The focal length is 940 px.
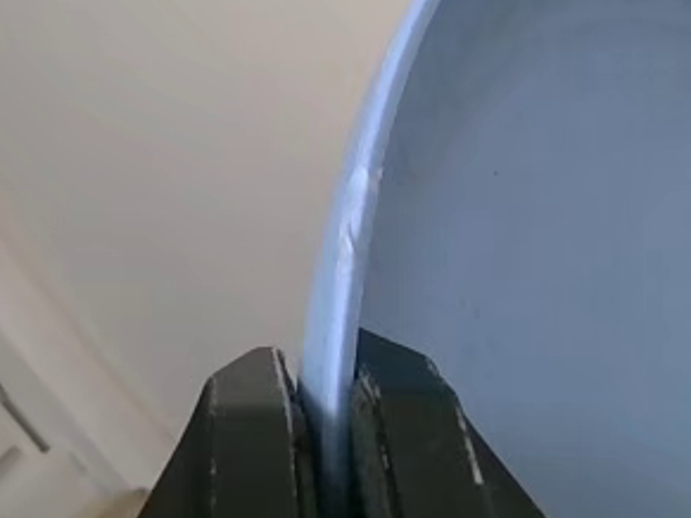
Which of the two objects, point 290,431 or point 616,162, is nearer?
point 290,431

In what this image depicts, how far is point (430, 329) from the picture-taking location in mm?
121

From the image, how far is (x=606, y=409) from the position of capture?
0.457ft

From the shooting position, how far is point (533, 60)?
0.459ft

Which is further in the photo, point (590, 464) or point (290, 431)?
point (590, 464)

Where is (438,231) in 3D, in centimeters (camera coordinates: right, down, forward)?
(1.2, -0.3, 12.4)

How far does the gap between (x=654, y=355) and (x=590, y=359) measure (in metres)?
0.015

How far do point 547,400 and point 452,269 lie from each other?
0.024 metres

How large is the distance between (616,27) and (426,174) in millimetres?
49

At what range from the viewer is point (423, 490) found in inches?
2.77

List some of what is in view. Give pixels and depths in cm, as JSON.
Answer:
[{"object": "blue plate", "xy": [656, 298], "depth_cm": 15.3}]

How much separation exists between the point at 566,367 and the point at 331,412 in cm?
6.4

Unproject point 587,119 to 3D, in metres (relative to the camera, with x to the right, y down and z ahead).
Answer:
(0.036, -0.021, 0.148)

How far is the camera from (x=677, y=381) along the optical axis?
0.498ft

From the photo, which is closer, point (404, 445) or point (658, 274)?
point (404, 445)

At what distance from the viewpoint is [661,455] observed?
0.476 feet

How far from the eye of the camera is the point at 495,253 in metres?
0.131

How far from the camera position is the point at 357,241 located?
86 millimetres
